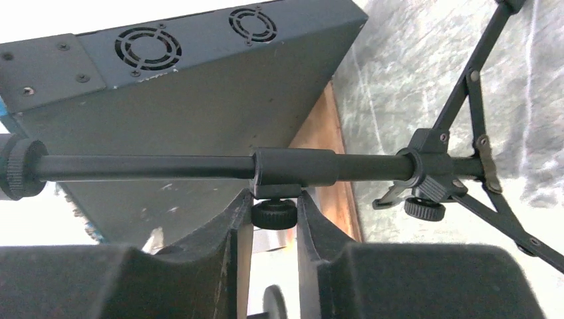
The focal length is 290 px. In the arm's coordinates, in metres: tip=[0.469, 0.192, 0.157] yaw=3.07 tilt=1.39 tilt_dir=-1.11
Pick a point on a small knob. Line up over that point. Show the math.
Small knob: at (273, 214)
Where the gripper would land: (276, 194)
Gap right in the picture ≈ 0.019 m
Gap up in the picture ≈ -0.010 m
Picture right, in the arm's axes = (cos(yaw), sin(yaw)) = (cos(3.07), sin(3.07)) = (-0.997, 0.072)
Picture up, in the arm's axes = (-sin(yaw), cos(yaw)) = (-0.072, -0.997)
Move = gap right * picture right + gap up * picture up = 0.019 * (-0.997, 0.072) + (-0.010) * (-0.072, -0.997) = (-0.018, 0.011) m
Target = tip + move = (0.469, 0.192) + (-0.018, 0.011) = (0.451, 0.203) m
Distance to move = sqrt((-0.018)^2 + 0.011^2) = 0.021 m
Lined up already (within 0.02 m)? 0.021 >= 0.02, so no
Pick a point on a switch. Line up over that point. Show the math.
Switch: at (199, 80)
Where the gripper would land: (276, 194)
Gap right in the picture ≈ -0.051 m
Gap up in the picture ≈ 0.077 m
Picture right, in the arm's axes = (cos(yaw), sin(yaw)) = (cos(3.07), sin(3.07)) = (-0.997, 0.072)
Picture up, in the arm's axes = (-sin(yaw), cos(yaw)) = (-0.072, -0.997)
Move = gap right * picture right + gap up * picture up = -0.051 * (-0.997, 0.072) + 0.077 * (-0.072, -0.997) = (0.045, -0.080) m
Target = tip + move = (0.469, 0.192) + (0.045, -0.080) = (0.514, 0.112) m
Distance to move = sqrt(0.045^2 + (-0.080)^2) = 0.092 m
Lined up already (within 0.02 m)? 0.092 >= 0.02, so no
